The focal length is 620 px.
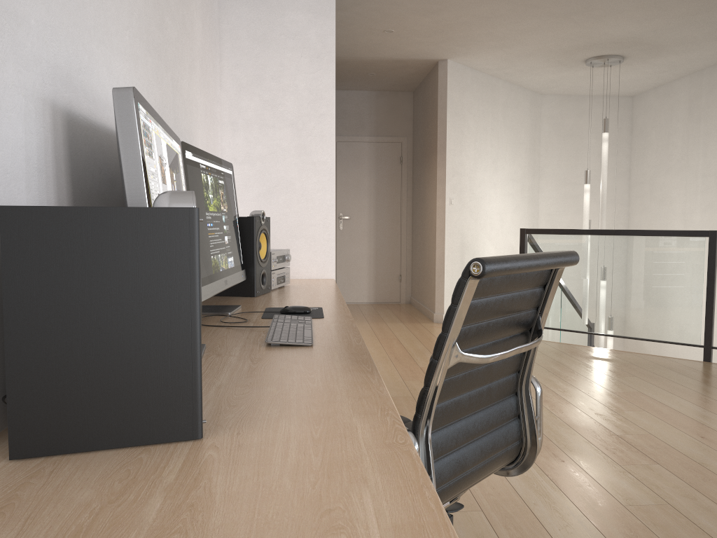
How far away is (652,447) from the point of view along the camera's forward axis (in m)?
2.93

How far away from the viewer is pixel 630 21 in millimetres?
5078

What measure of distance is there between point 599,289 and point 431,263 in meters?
1.94

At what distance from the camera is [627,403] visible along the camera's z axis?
3649mm

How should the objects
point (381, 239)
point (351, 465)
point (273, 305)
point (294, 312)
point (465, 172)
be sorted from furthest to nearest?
point (381, 239) > point (465, 172) > point (273, 305) > point (294, 312) > point (351, 465)

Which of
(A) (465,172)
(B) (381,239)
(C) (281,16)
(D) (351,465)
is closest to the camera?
(D) (351,465)

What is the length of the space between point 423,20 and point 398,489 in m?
4.95

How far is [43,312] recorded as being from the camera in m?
0.80

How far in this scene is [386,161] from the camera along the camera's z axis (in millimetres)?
7898

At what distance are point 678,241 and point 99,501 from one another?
16.5 feet

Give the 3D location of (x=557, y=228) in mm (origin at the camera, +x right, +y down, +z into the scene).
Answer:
(2615, -538, 8152)

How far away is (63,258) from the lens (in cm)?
80

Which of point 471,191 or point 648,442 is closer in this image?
point 648,442

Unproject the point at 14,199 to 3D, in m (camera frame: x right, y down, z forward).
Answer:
(-0.53, -0.11, 0.95)

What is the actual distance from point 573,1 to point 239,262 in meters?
3.62

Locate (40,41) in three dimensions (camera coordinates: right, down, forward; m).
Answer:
(-0.54, -0.38, 1.05)

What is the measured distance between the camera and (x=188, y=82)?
2.37m

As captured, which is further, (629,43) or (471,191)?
(471,191)

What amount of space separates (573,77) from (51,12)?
22.6 ft

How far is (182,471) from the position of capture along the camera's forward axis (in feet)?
2.51

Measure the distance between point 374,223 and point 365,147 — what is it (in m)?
0.97

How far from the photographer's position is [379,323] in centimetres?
649

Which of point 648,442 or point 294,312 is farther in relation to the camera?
point 648,442
